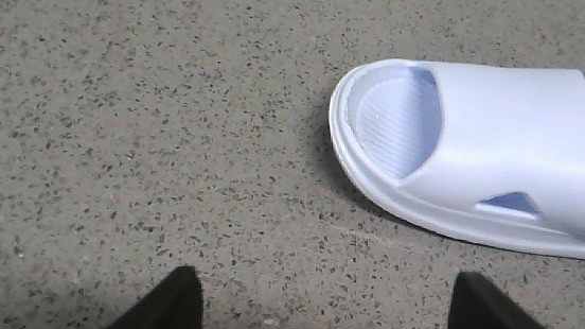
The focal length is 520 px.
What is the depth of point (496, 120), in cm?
24.1
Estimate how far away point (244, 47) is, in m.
0.281
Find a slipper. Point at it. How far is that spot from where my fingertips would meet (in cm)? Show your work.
Where the fingertips would meet: pixel (329, 306), depth ~ 11.6 cm
Slipper: pixel (492, 156), depth ~ 23.2 cm
Forward = object depth - fingertip depth = 23.2 - 11.6 = 11.6 cm
Right of the fingertips ~ 7.2 cm
Down from the fingertips ~ -3.3 cm
Total distance = sqrt(forward**2 + right**2 + down**2) = sqrt(11.6**2 + 7.2**2 + (-3.3)**2) = 14.0 cm
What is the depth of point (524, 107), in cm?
24.8
